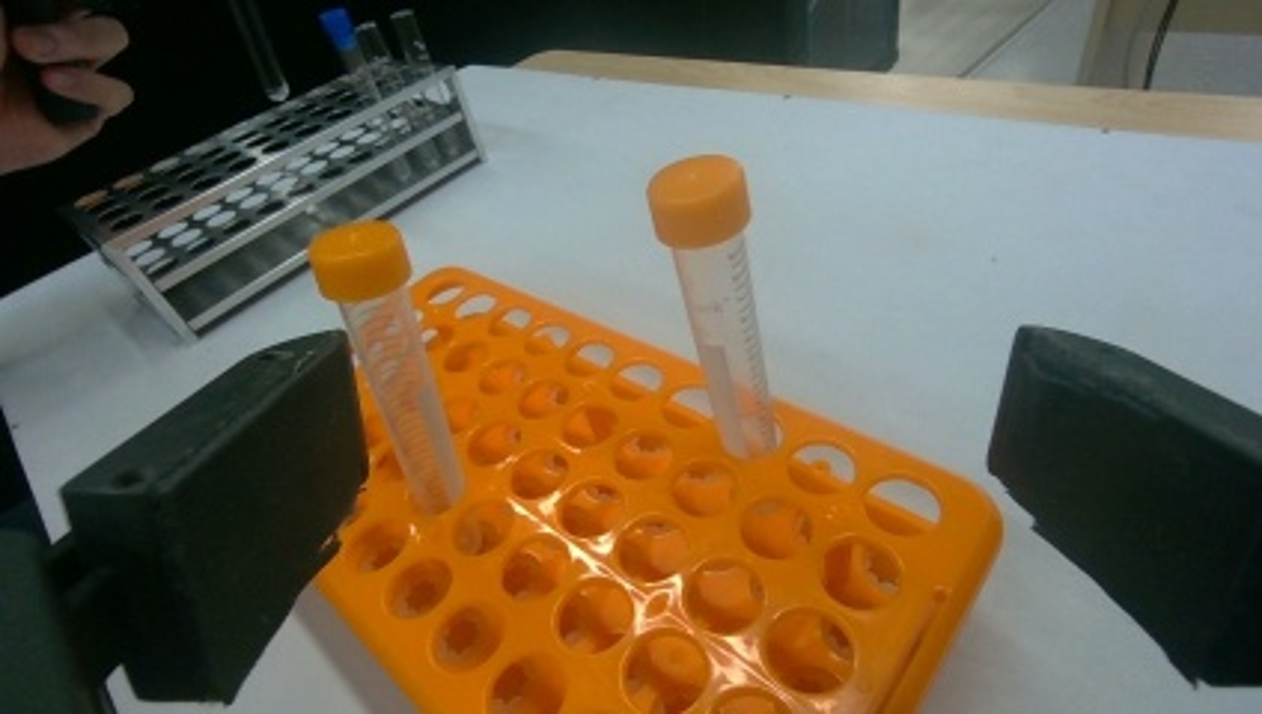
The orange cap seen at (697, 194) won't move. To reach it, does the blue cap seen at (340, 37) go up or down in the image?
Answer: down
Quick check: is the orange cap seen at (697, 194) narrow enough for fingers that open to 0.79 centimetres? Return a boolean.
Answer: false
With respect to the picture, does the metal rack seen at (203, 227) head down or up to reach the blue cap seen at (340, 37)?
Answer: up
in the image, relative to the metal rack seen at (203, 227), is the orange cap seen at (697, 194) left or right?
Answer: right
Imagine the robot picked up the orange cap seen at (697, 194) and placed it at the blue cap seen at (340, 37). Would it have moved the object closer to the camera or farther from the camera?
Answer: farther
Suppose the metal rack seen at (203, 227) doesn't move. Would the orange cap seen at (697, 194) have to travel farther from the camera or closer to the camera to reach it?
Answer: farther
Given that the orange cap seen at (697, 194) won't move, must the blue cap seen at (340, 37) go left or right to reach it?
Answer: right
